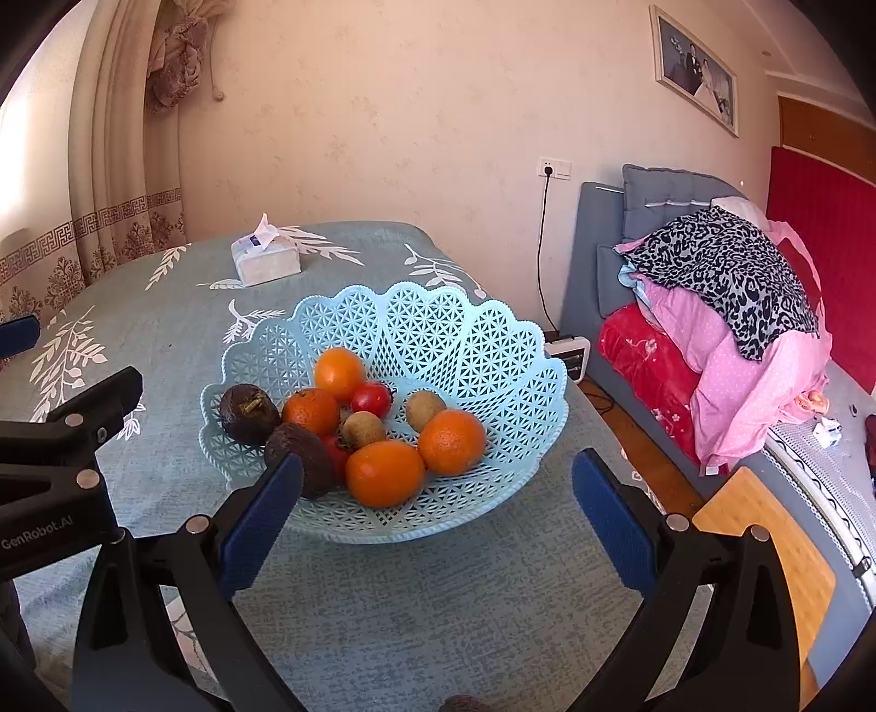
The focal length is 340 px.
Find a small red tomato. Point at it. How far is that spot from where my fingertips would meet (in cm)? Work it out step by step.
Where the fingertips would meet: at (436, 452), depth ≈ 12.9 cm
Small red tomato: at (372, 397), depth ≈ 21.2 cm
Ahead = object depth - fingertip depth = 21.2 - 12.9 = 8.3 cm
Right of the fingertips ≈ -4.0 cm
Down from the fingertips ≈ -1.2 cm
Straight-line distance = √(ahead² + right² + down²) = √(8.3² + (-4.0)² + (-1.2)²) = 9.3 cm
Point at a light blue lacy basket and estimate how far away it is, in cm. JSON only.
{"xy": [470, 340], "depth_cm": 25.7}
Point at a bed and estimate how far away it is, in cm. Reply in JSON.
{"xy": [639, 415], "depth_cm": 118.7}
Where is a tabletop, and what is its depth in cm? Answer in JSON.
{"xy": [415, 612], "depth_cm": 11.5}
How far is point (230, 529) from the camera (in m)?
0.06
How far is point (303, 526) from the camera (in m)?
0.12
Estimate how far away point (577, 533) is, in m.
0.15
